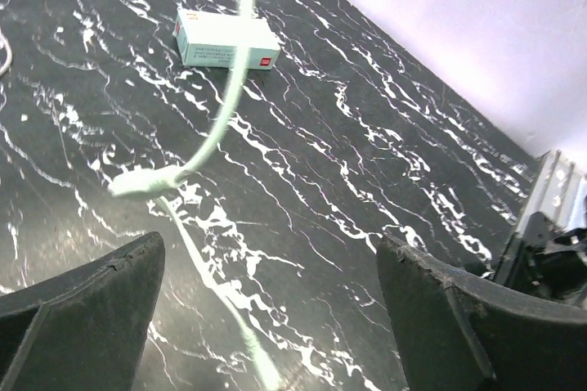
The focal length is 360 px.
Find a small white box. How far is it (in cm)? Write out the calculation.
Position in the image: (211, 33)
Endpoints: (174, 36), (280, 49)
Apparent size = sqrt((280 - 174)**2 + (49 - 36)**2) = 107 px
Real size ~ 12.4 cm
Distance from the camera = focal length * real size / apparent size = 360 * 12.4 / 107 = 41.7 cm
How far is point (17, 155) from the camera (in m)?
0.281
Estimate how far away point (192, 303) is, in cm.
26.8
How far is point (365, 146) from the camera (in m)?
0.437
